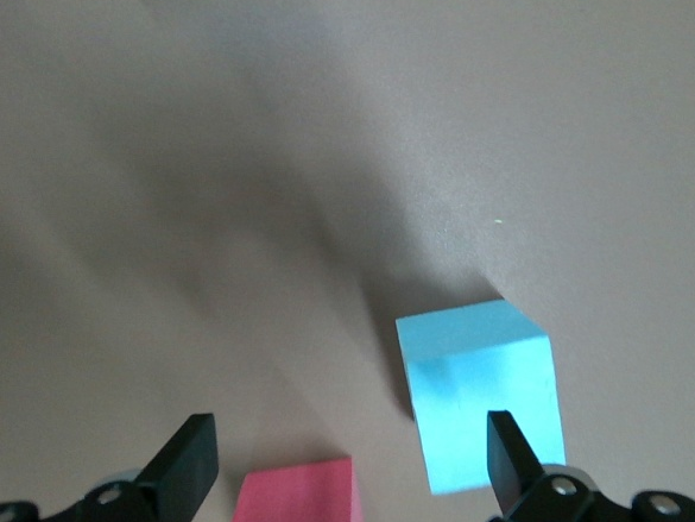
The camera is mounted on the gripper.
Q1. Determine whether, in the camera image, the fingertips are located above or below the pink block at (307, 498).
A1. above

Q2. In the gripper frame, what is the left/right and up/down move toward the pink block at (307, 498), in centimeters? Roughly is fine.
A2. left: 2, then down: 6

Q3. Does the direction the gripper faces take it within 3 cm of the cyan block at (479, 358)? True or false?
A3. false

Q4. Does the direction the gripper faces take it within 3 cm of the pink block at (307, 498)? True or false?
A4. false

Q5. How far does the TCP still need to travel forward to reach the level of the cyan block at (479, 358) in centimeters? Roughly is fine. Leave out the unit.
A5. 2

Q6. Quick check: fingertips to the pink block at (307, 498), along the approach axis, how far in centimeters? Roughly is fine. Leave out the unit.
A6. 5

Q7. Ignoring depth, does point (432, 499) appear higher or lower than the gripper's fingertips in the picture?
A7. lower

